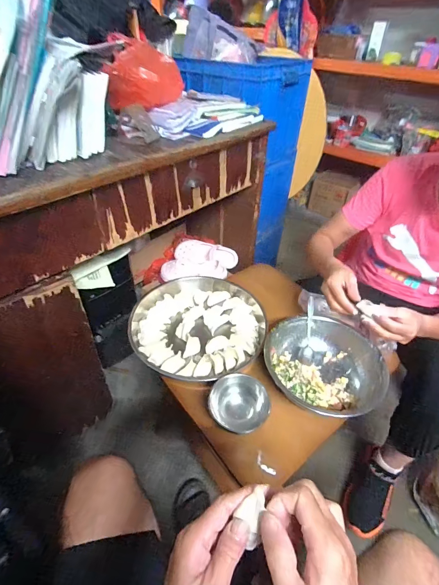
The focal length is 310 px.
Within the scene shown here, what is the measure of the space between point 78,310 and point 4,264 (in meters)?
0.196

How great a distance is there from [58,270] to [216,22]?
107.1 centimetres

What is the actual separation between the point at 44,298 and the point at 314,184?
2.120m

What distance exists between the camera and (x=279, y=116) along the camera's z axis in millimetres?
1119

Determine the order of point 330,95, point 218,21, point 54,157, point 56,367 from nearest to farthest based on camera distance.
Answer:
1. point 54,157
2. point 56,367
3. point 218,21
4. point 330,95

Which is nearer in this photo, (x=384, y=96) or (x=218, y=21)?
(x=218, y=21)

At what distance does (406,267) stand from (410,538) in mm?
614

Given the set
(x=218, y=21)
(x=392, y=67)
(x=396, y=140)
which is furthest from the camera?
(x=396, y=140)

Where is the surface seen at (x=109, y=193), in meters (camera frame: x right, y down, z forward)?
(-0.239, -0.216, 0.678)

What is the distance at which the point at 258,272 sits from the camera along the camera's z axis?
96.5 cm

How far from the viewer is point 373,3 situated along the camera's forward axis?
1.843 metres

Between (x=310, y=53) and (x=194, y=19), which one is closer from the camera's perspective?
(x=194, y=19)

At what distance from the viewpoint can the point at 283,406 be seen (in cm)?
59.8

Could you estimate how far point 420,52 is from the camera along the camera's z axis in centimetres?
156.8

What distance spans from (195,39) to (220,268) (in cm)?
83.9

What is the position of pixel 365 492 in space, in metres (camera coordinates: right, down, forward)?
(0.419, 0.576, 0.895)

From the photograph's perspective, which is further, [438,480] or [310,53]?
[310,53]

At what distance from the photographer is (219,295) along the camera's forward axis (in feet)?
2.734

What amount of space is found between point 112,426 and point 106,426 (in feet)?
0.066

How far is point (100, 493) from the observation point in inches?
17.77

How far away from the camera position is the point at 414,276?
846 millimetres

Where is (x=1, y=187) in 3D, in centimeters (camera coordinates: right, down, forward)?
(-40.0, -19.2, 57.2)

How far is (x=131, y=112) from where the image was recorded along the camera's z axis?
2.341 ft
